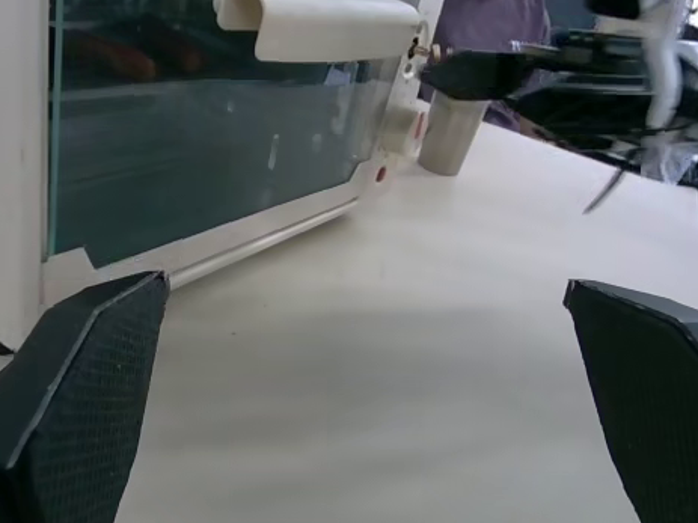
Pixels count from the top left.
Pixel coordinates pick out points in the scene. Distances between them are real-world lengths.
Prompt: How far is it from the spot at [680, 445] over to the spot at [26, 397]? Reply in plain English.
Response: In the real scene, the spot at [680, 445] and the spot at [26, 397] are separated by 75 mm, point to point.

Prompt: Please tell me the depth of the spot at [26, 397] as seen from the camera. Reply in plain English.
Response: The distance between the camera and the spot at [26, 397] comes out to 60 mm.

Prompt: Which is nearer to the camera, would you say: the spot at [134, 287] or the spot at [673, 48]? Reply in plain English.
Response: Weighing the spot at [134, 287] against the spot at [673, 48] for camera distance, the nearer is the spot at [134, 287].

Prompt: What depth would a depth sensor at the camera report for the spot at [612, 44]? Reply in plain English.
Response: The z-distance from the camera to the spot at [612, 44] is 311 mm.

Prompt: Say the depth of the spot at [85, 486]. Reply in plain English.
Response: The estimated depth of the spot at [85, 486] from the camera is 67 mm.

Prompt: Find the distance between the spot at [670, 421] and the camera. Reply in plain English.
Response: The scene depth at the spot at [670, 421] is 75 mm.

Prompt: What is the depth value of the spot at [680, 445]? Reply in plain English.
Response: The scene depth at the spot at [680, 445] is 73 mm.

